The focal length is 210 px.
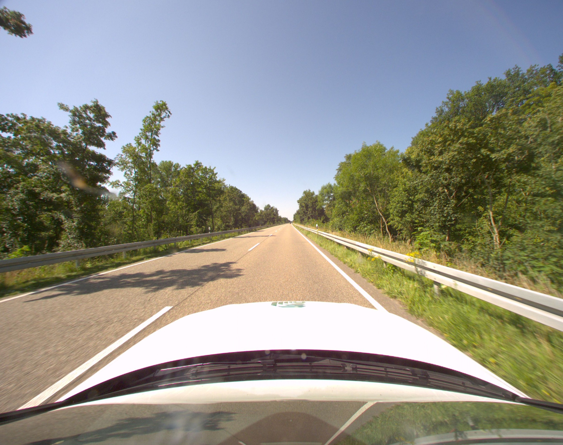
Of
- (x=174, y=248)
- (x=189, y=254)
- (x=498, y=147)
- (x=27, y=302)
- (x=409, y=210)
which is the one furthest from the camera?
(x=174, y=248)

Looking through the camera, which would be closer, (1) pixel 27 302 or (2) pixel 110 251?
(1) pixel 27 302

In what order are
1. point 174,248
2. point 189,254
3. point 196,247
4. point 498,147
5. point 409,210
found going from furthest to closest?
point 196,247, point 174,248, point 409,210, point 189,254, point 498,147

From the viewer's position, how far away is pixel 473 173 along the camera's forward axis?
829cm

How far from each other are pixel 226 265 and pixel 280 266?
2016 millimetres

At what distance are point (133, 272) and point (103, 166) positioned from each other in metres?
9.03

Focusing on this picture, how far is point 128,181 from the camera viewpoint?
18185 millimetres

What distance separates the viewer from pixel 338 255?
29.1 ft

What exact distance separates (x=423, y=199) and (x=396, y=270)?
5.76 meters

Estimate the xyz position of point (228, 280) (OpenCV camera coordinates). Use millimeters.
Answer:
(-1544, 1573, 5691)

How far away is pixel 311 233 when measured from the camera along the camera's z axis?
22821mm

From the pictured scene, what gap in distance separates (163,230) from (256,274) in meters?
22.7

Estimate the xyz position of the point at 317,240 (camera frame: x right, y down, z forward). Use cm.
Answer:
(229, 136, 1527)

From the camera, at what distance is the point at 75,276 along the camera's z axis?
6452 mm

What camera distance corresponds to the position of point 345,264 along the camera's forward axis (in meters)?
7.47

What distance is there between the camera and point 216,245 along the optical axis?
50.5 ft

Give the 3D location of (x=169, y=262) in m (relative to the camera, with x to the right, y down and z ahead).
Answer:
(-4.77, 1.66, 8.64)

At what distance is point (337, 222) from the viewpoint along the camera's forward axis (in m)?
23.1

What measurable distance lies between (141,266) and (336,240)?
8798 mm

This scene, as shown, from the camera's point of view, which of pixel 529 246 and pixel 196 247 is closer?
pixel 529 246

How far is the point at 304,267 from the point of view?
7.23 m

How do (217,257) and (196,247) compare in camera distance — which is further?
(196,247)

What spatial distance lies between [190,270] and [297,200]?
70166 millimetres
